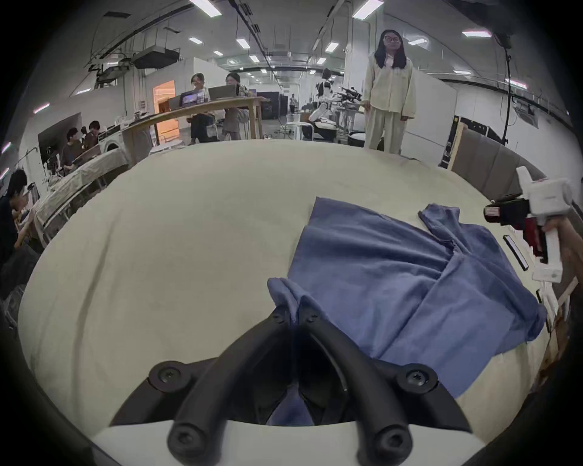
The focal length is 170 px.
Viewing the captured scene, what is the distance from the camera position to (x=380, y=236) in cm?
23.5

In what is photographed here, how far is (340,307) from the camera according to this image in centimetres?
15.0

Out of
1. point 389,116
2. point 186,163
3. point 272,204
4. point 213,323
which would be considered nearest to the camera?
point 213,323

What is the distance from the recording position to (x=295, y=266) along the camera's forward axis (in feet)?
0.648

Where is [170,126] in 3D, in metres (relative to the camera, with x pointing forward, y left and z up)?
(4.510, 4.466, 3.949)

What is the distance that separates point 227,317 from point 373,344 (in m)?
0.141

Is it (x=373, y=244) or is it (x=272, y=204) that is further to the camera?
(x=272, y=204)

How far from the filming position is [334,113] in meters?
2.956

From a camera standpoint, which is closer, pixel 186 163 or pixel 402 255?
pixel 402 255

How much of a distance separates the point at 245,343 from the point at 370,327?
0.118 metres

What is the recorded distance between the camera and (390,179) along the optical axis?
0.472 meters

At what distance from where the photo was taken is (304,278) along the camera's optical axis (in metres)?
0.185

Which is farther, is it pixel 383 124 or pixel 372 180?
pixel 383 124

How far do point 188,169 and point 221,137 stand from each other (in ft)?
6.361

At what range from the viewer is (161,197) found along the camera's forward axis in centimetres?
33.5

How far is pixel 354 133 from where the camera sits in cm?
246.0

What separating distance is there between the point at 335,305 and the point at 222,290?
12.1 centimetres

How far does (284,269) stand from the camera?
0.204m

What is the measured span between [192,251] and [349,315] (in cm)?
21.1

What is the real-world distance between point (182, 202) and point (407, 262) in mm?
419

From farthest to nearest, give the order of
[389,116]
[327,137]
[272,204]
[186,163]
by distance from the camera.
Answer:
[327,137], [389,116], [186,163], [272,204]

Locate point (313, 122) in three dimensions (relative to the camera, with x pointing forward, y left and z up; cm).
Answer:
(292.7, -43.0, 219.2)

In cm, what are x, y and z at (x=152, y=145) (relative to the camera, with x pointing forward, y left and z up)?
(172.9, 200.5, 127.1)
